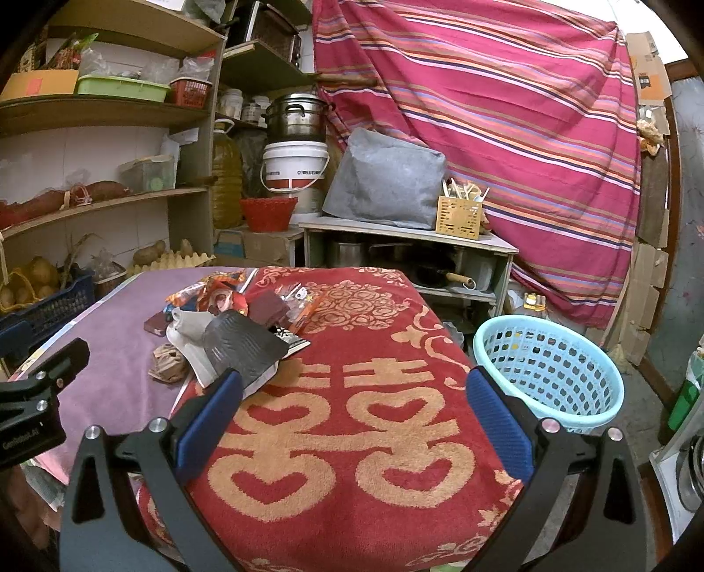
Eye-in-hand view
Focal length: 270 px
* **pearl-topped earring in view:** no
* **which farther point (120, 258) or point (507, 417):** point (120, 258)
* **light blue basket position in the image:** (549, 369)
